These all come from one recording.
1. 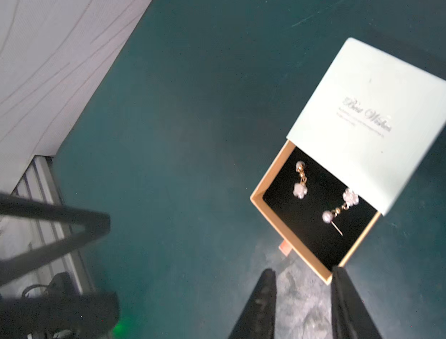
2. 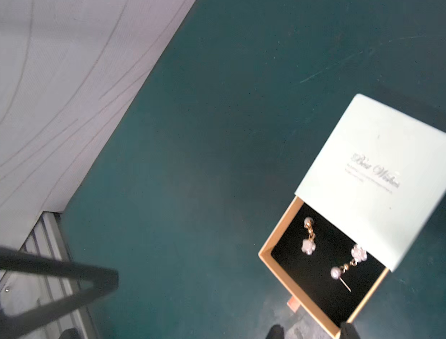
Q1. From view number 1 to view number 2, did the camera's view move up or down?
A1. up

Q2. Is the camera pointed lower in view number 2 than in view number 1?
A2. no

